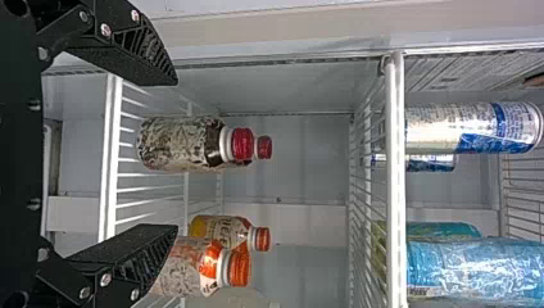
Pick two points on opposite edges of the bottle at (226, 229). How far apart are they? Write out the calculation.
True span ≈ 13.2 cm
Edges: (192, 220), (270, 242)
Span in pixels = √((270 - 192)² + (242 - 220)²) = 81 px
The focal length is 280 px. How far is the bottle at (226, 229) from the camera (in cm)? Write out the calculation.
Depth = focal length · true span / span in pixels = 280 · 13.2 / 81 = 45.6 cm
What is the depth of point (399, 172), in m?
0.234
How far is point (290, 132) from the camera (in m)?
0.607
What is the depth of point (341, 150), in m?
0.588
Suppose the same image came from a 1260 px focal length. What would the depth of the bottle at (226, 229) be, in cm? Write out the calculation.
Depth = focal length · true span / span in pixels = 1260 · 13.2 / 81 = 205.3 cm
